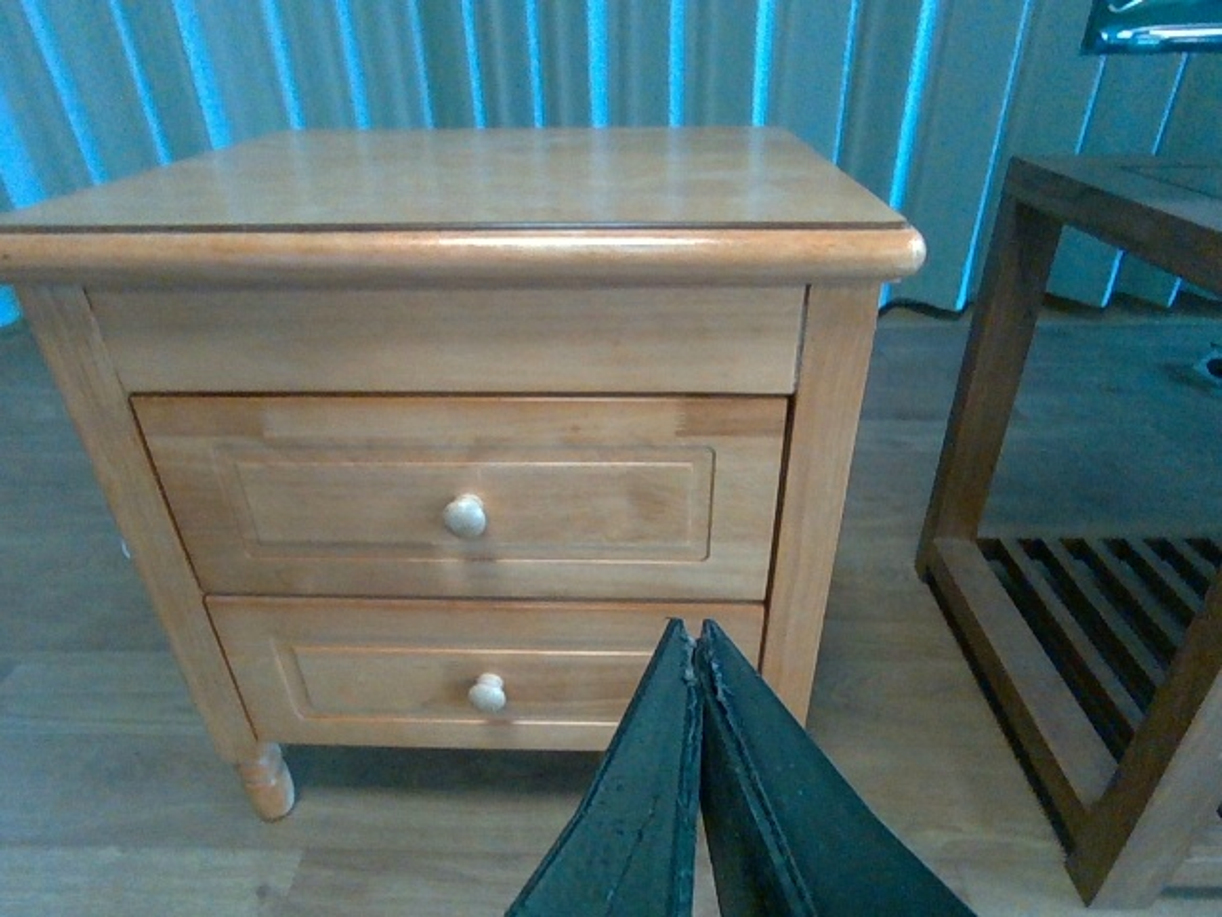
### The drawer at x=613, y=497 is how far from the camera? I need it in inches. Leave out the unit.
17.8

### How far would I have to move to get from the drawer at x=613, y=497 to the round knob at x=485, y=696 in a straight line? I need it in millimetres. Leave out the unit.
182

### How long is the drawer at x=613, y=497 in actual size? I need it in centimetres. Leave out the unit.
37.0

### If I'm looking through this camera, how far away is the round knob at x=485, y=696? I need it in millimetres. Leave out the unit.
525

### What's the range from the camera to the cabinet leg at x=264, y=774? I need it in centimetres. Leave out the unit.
61.2

